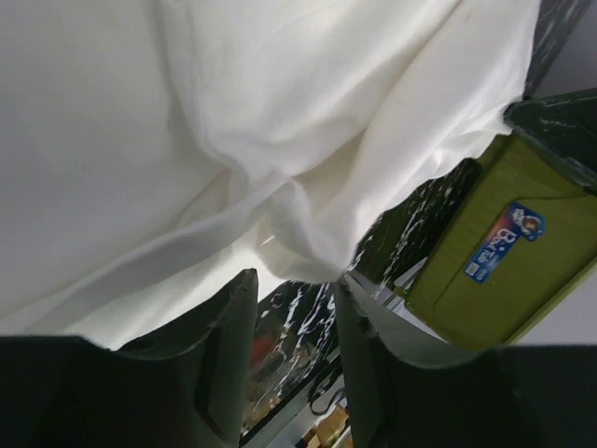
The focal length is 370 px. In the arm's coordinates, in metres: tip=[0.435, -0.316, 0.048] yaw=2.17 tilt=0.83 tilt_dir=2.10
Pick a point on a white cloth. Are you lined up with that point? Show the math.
White cloth: at (191, 142)
Where the gripper would land if lowered vertically: (295, 274)
Offset right in the image ≈ -0.015 m
Offset up in the image ≈ 0.063 m
Image right, in the arm's axes = (cos(yaw), sin(yaw)) = (cos(2.17), sin(2.17)) = (-0.564, 0.826)
Image up, in the arm's axes = (-sin(yaw), cos(yaw)) = (-0.826, -0.564)
Move = offset right · image right + offset up · image up = -0.015 · (-0.564, 0.826) + 0.063 · (-0.826, -0.564) = (-0.044, -0.048) m
New position = tip + move = (0.435, -0.316) + (-0.044, -0.048) = (0.391, -0.364) m
Distance to move = √((-0.044)² + (-0.048)²) = 0.065 m
Lined up (within 0.02 m)? 0.065 ≥ 0.02, so no
